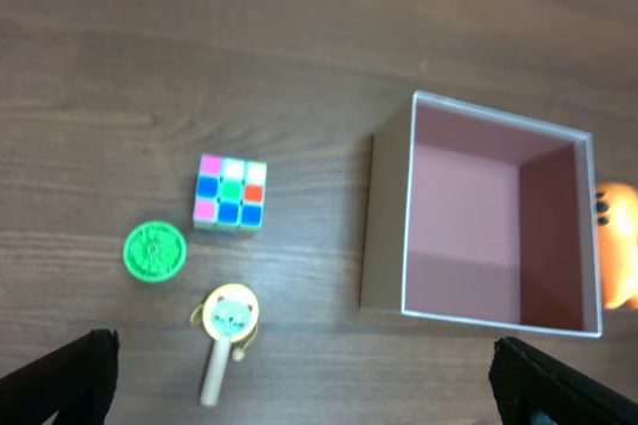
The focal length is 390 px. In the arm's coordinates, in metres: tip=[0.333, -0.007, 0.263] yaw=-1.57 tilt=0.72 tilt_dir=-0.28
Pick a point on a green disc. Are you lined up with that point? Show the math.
Green disc: at (156, 246)
Spot straight below the gripper: (236, 315)
Error right in the image ≈ -0.071 m
Error up in the image ≈ 0.057 m
Image right, in the arm's axes = (cos(yaw), sin(yaw)) = (cos(-1.57), sin(-1.57)) = (0.001, -1.000)
Image up, in the arm's axes = (-sin(yaw), cos(yaw)) = (1.000, 0.001)
Move = error right × image right + error up × image up = -0.071 × (0.001, -1.000) + 0.057 × (1.000, 0.001) = (0.057, 0.071) m
Target = tip + move = (0.333, -0.007) + (0.057, 0.071) = (0.390, 0.064) m
Distance to move = √(0.057² + 0.071²) = 0.091 m
Lined up (within 0.02 m)? 0.091 ≥ 0.02, so no
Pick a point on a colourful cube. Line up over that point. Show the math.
Colourful cube: at (229, 195)
Spot straight below the gripper: (236, 315)
Error right in the image ≈ -0.013 m
Error up in the image ≈ 0.097 m
Image right, in the arm's axes = (cos(yaw), sin(yaw)) = (cos(-1.57), sin(-1.57)) = (0.001, -1.000)
Image up, in the arm's axes = (-sin(yaw), cos(yaw)) = (1.000, 0.001)
Move = error right × image right + error up × image up = -0.013 × (0.001, -1.000) + 0.097 × (1.000, 0.001) = (0.097, 0.013) m
Target = tip + move = (0.333, -0.007) + (0.097, 0.013) = (0.430, 0.006) m
Distance to move = √(0.097² + 0.013²) = 0.098 m
Lined up to begin with (within 0.02 m)? 0.098 ≥ 0.02, so no
